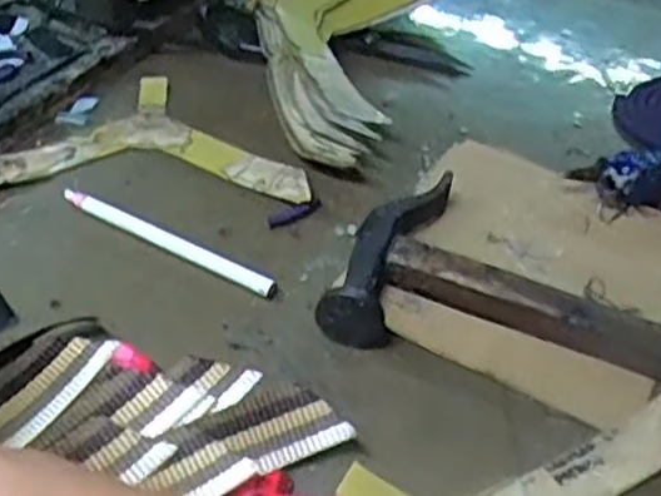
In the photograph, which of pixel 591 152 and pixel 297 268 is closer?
pixel 297 268

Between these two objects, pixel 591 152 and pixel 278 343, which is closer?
pixel 278 343

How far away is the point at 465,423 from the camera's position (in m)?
0.382

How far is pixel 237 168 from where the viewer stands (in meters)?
0.505

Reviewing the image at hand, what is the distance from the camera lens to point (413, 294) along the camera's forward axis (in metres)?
0.427

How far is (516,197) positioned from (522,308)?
104 mm

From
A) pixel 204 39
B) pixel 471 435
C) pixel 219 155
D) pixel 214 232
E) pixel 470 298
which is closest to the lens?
pixel 471 435

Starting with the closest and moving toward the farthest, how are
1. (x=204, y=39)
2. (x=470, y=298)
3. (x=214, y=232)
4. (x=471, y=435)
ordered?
(x=471, y=435) → (x=470, y=298) → (x=214, y=232) → (x=204, y=39)

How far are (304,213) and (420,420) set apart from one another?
0.462 feet

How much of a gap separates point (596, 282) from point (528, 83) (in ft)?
0.590

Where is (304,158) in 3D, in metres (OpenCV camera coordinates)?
(-0.015, -0.053, 0.506)

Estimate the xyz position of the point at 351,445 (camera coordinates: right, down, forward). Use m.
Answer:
(0.009, 0.084, 0.366)

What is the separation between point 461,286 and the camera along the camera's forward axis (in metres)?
0.414

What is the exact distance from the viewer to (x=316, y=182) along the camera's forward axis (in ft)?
1.629

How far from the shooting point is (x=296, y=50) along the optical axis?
0.556 metres

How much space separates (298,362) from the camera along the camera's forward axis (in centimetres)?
40.3

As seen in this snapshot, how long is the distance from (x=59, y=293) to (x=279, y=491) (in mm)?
162

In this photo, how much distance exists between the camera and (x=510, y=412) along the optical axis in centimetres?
38.4

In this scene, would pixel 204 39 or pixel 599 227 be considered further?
pixel 204 39

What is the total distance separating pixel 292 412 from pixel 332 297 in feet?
0.197

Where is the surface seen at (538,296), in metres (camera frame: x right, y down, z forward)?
(0.098, 0.023, 0.407)

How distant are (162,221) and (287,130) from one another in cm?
10.2

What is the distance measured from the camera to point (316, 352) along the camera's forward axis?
16.01 inches
